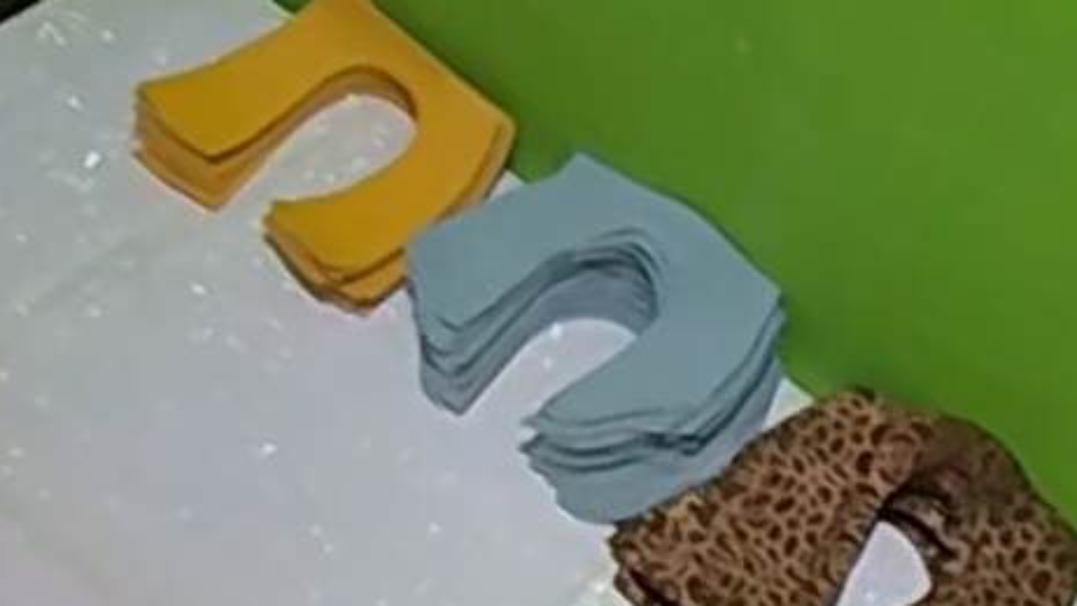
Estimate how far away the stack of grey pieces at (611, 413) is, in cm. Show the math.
Edges: (436, 223), (729, 459)
Physical span ≈ 16.2 cm
Span in the image = sqrt((729 - 436)^2 + (459 - 223)^2) = 376 px
Focal length ≈ 1850 px
Depth = focal length * physical span / span in the image = 1850 * 16.2 / 376 = 79.7 cm
